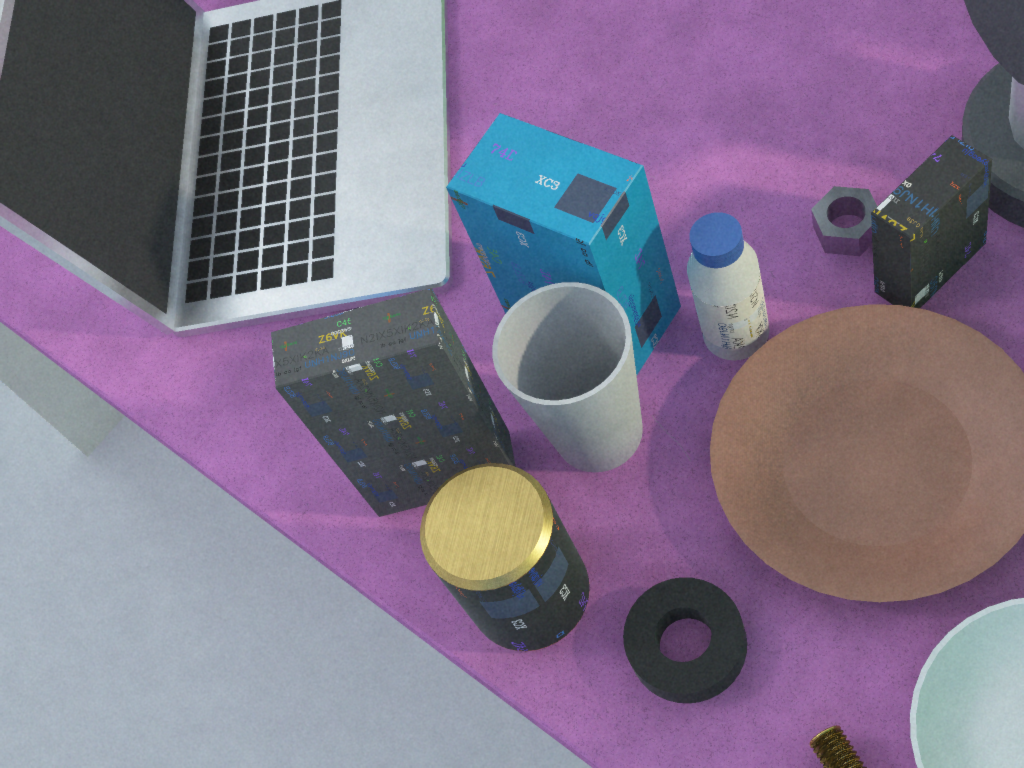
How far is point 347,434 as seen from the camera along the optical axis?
81.6 cm

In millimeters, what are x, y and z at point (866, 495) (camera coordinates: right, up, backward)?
(207, -65, -835)

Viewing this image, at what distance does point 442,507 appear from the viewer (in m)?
0.778

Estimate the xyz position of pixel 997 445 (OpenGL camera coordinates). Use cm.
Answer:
(28.0, -3.5, -82.4)

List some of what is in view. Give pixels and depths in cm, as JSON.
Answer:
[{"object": "can", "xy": [505, 556], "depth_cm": 75.4}, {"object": "box", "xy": [391, 398], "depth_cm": 79.0}]

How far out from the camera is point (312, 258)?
3.309 ft

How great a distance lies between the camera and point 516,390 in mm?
798

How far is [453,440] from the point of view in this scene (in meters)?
0.841

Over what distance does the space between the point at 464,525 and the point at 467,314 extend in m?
0.235

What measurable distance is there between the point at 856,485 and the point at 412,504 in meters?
0.273

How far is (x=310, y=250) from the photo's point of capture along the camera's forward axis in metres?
1.013

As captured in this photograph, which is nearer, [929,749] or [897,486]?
[929,749]

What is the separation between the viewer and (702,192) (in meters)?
0.971

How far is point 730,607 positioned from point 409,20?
0.539 meters

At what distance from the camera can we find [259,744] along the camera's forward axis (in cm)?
182.9

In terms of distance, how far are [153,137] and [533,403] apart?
0.423m

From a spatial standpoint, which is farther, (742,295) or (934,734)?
(742,295)
